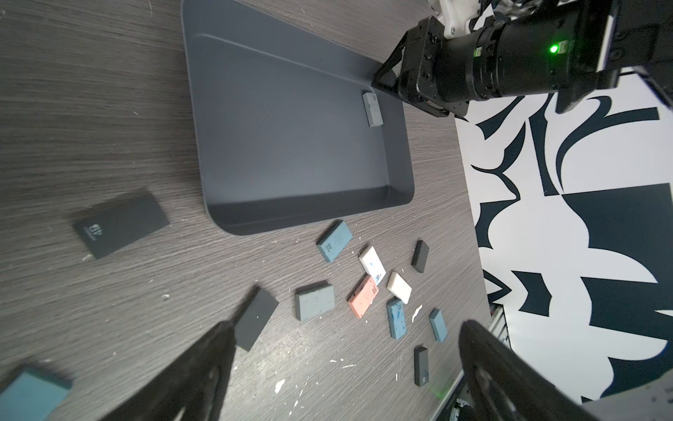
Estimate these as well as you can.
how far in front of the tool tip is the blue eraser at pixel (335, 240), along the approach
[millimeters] 170 millimeters.
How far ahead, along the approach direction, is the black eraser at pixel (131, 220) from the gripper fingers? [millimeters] 84 millimeters.
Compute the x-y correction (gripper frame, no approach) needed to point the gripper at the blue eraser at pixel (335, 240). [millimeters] 9 millimeters left, 77 millimeters down.
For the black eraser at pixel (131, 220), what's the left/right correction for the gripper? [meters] 0.153 meters left.
